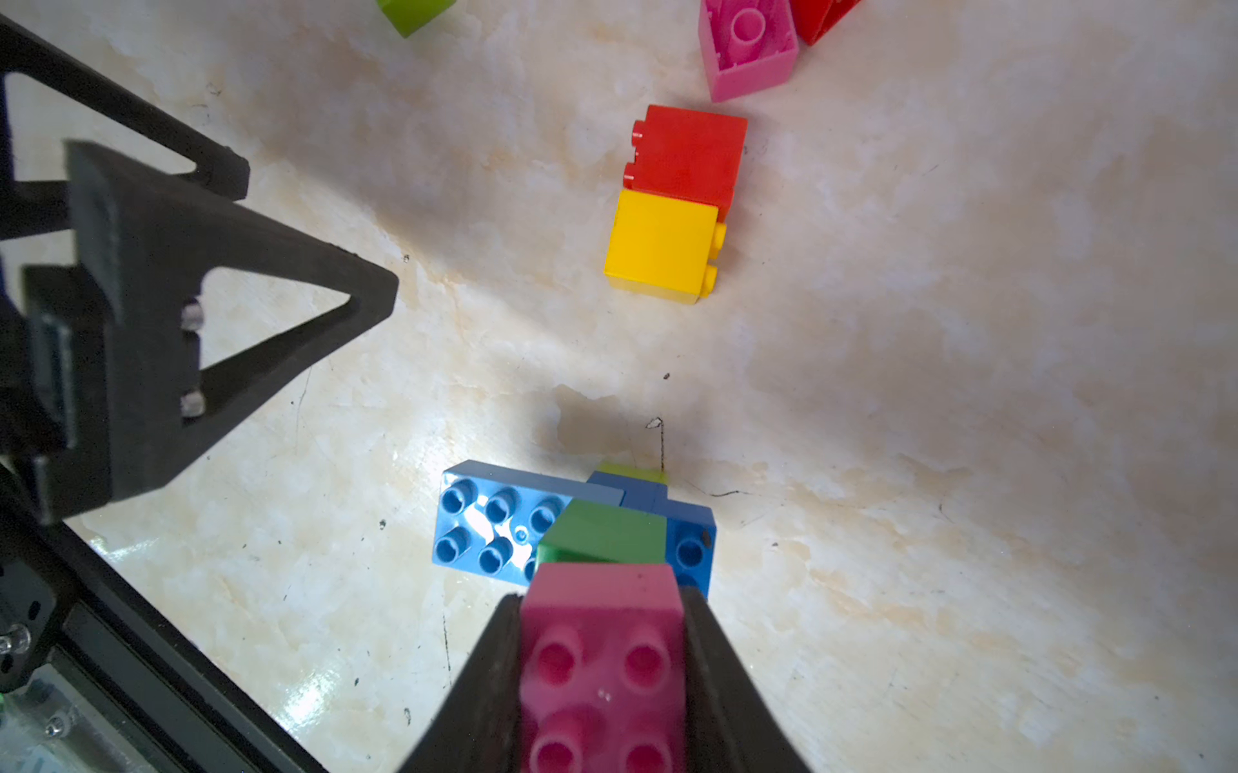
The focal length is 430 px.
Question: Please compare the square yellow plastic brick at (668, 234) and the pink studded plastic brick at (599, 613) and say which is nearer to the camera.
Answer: the pink studded plastic brick

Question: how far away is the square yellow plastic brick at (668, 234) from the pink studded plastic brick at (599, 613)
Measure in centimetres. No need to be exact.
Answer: 13 centimetres

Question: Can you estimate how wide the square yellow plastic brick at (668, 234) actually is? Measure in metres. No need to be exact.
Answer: 0.04 metres

